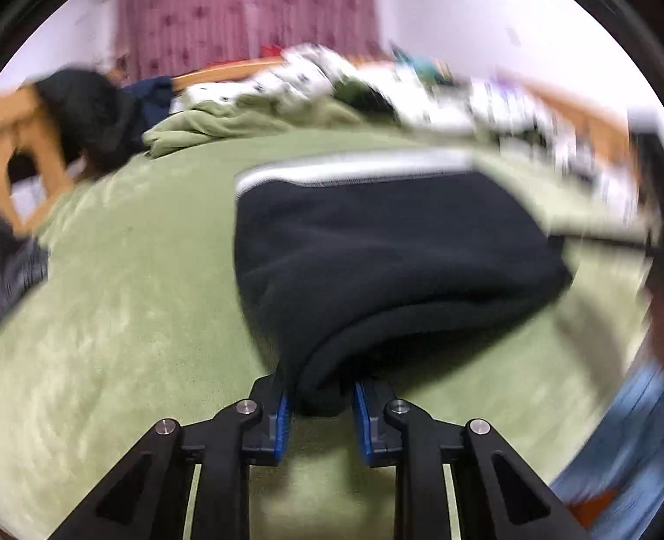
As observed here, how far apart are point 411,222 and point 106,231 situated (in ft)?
1.40

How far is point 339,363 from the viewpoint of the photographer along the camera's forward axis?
9.3 cm

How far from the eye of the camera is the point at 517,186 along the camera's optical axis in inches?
19.21

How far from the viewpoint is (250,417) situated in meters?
0.07

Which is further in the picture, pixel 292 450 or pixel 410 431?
pixel 292 450

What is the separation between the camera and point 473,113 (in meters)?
0.68

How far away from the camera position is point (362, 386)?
0.09 metres

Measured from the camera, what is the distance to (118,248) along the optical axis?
270 millimetres

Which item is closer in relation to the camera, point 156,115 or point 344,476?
point 344,476

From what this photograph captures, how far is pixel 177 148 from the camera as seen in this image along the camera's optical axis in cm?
63.7

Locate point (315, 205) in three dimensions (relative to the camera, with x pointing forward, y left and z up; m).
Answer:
(0.206, 0.012, 0.050)

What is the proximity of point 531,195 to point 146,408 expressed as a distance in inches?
27.35

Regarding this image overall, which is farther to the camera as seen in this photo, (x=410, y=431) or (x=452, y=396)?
(x=452, y=396)

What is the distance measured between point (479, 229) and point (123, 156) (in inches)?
38.07

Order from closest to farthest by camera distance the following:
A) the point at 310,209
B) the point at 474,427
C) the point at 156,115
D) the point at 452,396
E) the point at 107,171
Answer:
the point at 474,427, the point at 452,396, the point at 310,209, the point at 107,171, the point at 156,115

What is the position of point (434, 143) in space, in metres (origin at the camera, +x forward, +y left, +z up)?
(0.686, -0.301, 0.371)

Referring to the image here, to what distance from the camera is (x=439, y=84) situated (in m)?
0.70

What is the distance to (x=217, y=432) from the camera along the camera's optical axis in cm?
6.0

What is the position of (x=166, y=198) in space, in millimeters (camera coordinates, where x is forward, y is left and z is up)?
(375, 271, 123)

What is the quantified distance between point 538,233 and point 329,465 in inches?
10.15

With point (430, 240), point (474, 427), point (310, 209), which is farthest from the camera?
point (310, 209)

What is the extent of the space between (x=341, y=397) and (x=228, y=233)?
0.24 meters

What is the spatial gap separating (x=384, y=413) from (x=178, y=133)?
847 mm
